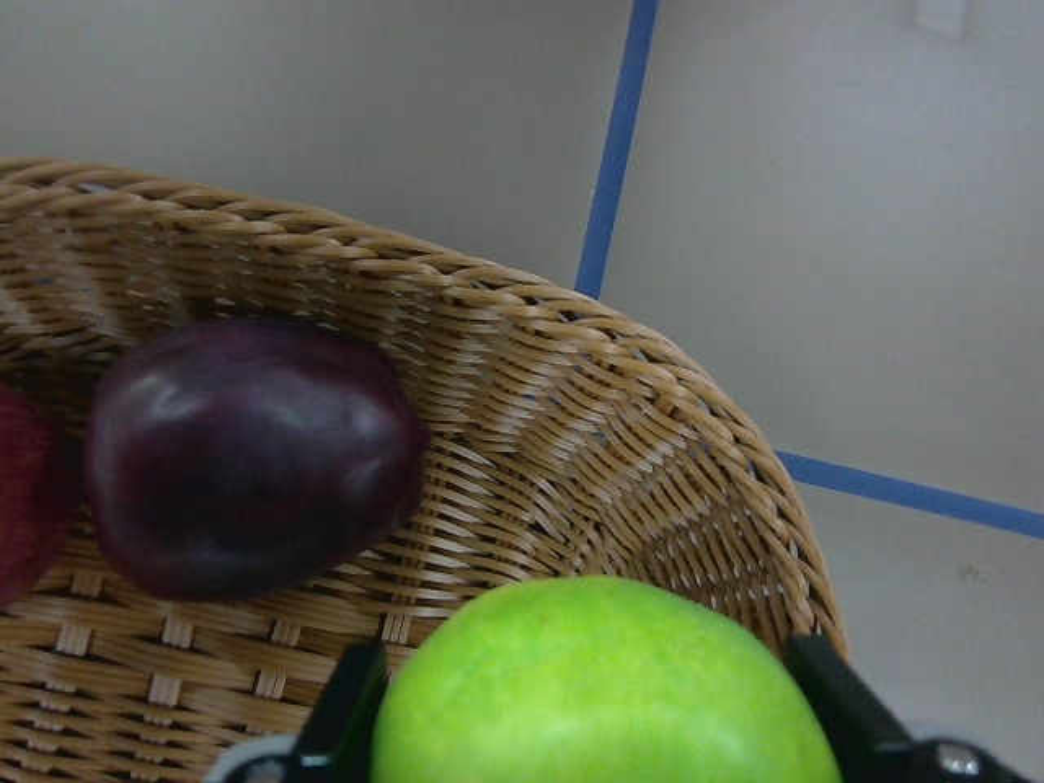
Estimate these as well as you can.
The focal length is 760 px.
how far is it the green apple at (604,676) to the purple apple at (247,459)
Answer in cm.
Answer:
10.9 cm
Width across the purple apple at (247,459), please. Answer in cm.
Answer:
9.2 cm
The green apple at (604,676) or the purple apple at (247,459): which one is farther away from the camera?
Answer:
The purple apple
